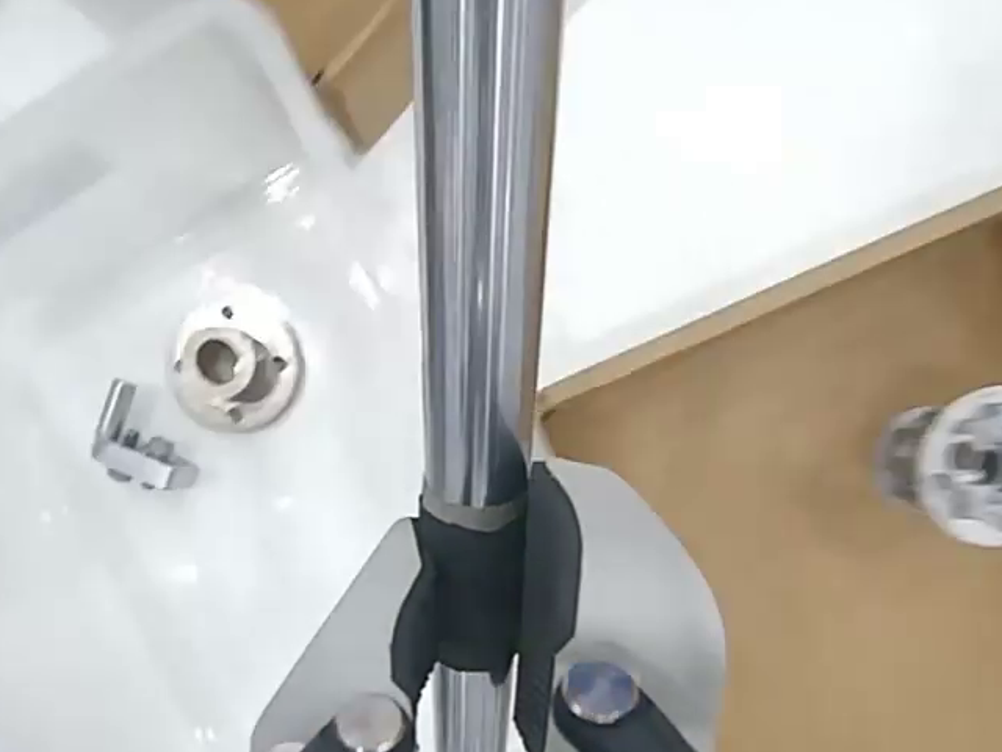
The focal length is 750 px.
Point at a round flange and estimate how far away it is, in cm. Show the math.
Location: (235, 364)
Opposite edges: (204, 304), (265, 425)
Size in pixels = √((265 − 204)² + (425 − 304)²) = 136 px
True size ≈ 5.9 cm
Distance from the camera = focal length × true size ÷ size in pixels = 750 × 5.9 ÷ 136 = 32.5 cm
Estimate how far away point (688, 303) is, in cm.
32.1
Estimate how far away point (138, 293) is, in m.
0.32
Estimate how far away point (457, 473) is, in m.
0.11
